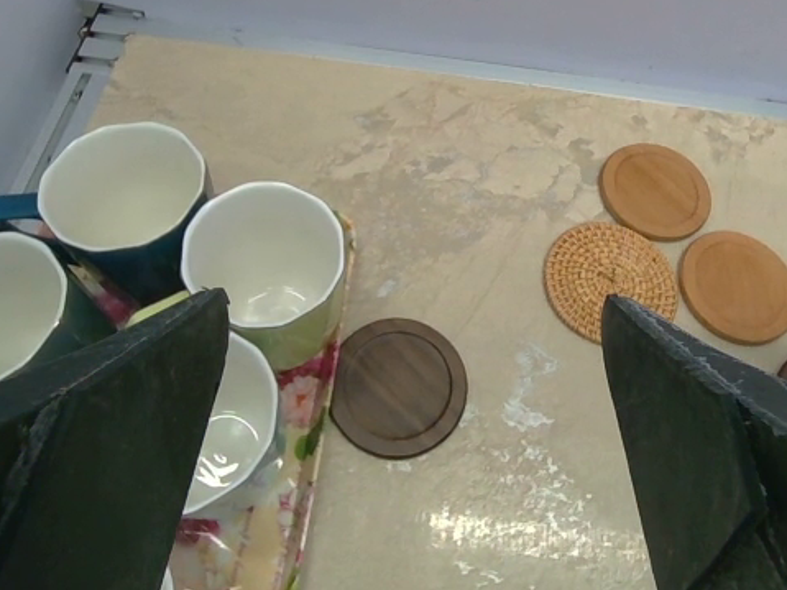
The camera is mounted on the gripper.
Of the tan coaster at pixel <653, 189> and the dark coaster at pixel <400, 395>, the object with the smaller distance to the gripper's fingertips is the dark coaster.
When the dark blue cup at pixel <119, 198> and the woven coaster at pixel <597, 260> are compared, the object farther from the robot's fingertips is the woven coaster.
